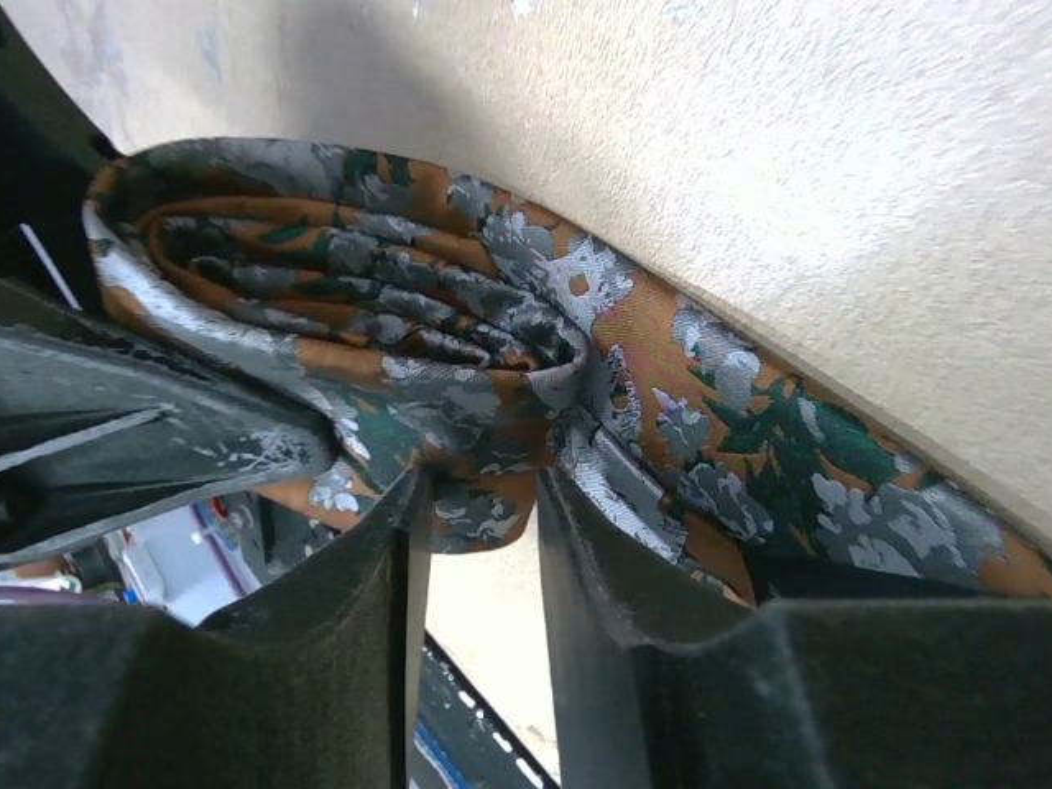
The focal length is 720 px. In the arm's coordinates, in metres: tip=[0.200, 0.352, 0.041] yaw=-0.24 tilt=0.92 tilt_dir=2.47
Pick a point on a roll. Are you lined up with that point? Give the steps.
Roll: at (439, 329)
Going straight down, the gripper lands at: (483, 479)
Error right in the picture: about -0.020 m
Error up in the picture: about 0.025 m
Picture right, in the arm's axes = (cos(yaw), sin(yaw)) = (cos(-0.24), sin(-0.24)) = (0.971, -0.238)
Picture up, in the arm's axes = (-sin(yaw), cos(yaw)) = (0.238, 0.971)
Move = error right * picture right + error up * picture up = -0.020 * (0.971, -0.238) + 0.025 * (0.238, 0.971) = (-0.013, 0.029) m
Target = tip + move = (0.200, 0.352) + (-0.013, 0.029) = (0.187, 0.381) m
Distance to move = sqrt((-0.013)^2 + 0.029^2) = 0.032 m
Lined up (within 0.02 m)? 0.032 >= 0.02, so no
